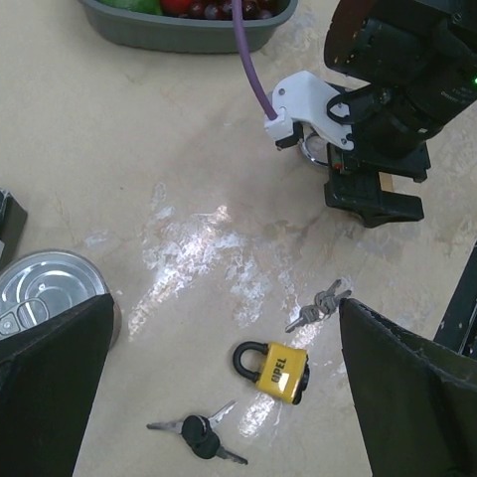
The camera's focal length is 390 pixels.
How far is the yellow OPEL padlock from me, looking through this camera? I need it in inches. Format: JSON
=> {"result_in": 13.5}
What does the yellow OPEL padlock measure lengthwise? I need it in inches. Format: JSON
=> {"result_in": 2.7}
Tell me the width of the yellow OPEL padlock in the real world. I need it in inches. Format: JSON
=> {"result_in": 1.7}
